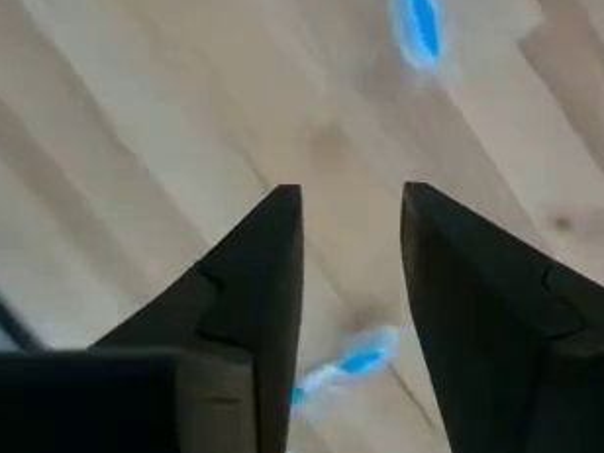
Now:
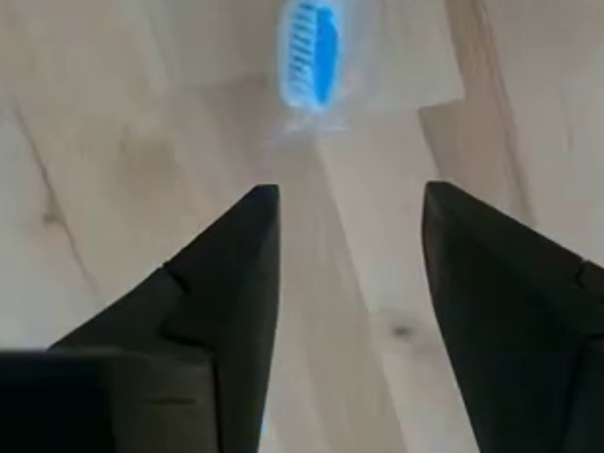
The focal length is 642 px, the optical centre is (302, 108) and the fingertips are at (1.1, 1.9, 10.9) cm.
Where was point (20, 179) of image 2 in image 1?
[244, 183]
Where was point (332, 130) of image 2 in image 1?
[452, 75]
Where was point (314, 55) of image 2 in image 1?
[419, 24]
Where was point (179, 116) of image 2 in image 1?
[339, 102]
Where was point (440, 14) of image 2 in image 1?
out of view
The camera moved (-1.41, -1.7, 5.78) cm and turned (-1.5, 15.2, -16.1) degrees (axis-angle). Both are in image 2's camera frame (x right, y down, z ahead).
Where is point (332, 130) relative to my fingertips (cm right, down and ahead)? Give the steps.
Same point in image 1: (452, 75)
Lens distortion: small
Without the rotation = (452, 75) rotated by (1.5, -15.2, 16.1) degrees = (287, 78)
Parallax in y = 78 - 130 = -52 px
Pixels from centre = 78 - 108 = -30 px
Depth = (focal length * move down - pixels from centre * move ahead) / parallax = (642 * (-1.7) - (-30) * 5.78) / (-52) = (-1091.4 - (-173.4)) / (-52) = -918 / (-52) = 17.7 cm
Right of the camera = (x - centre x) * depth / focal length = (332 - 302) * 17.7 / 642 = 0.8 cm
Down from the camera = (y - centre y) * depth / focal length = (130 - 108) * 17.7 / 642 = 0.6 cm
From the fingertips = (right, down, depth) - fingertips = (0.8, 0.6, 17.7) - (1.1, 1.9, 10.9) = (-0.3, -1.3, 6.8) cm
Between the fingers? no
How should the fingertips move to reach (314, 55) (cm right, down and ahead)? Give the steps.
Same point in image 1: (419, 24)
Lens distortion: small
Without the rotation = (419, 24) rotated by (1.5, -15.2, 16.1) degrees = (270, 20)
Parallax in x = 270 - 314 = -44 px
Pixels from centre = 270 - 302 = -32 px
Depth = (focal length * move right - pixels from centre * move ahead) / parallax = (642 * (-1.41) - (-32) * 5.78) / (-44) = (-905.22 - (-184.96)) / (-44) = -720.26 / (-44) = 16.4 cm
Right of the camera = (x - centre x) * depth / focal length = (314 - 302) * 16.4 / 642 = 0.3 cm
Down from the camera = (y - centre y) * depth / focal length = (55 - 108) * 16.4 / 642 = -1.4 cm
From the fingertips = (right, down, depth) - fingertips = (0.3, -1.4, 16.4) - (1.1, 1.9, 10.9) = (-0.8, -3.3, 5.5) cm
Between the fingers? no
